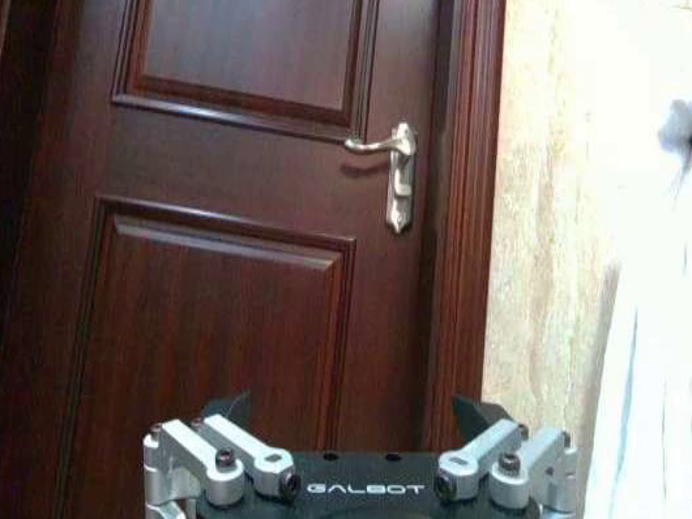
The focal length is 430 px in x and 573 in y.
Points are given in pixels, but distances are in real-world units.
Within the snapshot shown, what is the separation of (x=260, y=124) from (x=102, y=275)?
31.9 cm

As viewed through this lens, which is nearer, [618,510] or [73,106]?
[618,510]

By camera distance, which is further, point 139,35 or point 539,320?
point 139,35

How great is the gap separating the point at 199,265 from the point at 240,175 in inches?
5.20

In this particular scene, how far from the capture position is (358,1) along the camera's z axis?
0.762 m

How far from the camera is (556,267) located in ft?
2.096

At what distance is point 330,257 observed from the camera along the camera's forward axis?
712mm

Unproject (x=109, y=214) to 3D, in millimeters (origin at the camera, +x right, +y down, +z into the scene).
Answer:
(-391, -56, 688)

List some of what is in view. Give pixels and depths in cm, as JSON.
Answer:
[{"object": "towel", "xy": [684, 378], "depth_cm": 63.5}]

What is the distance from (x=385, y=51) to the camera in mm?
756

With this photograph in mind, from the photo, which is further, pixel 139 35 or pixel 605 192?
pixel 139 35

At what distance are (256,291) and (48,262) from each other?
337 millimetres

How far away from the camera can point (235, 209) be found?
2.318ft

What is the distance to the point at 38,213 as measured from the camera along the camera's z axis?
0.677 m

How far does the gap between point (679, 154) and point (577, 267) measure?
216 millimetres

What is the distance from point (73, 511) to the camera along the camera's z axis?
2.115 feet

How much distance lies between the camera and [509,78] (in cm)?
66.3

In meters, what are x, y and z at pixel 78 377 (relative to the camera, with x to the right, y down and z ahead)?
(-0.426, 0.141, 0.661)
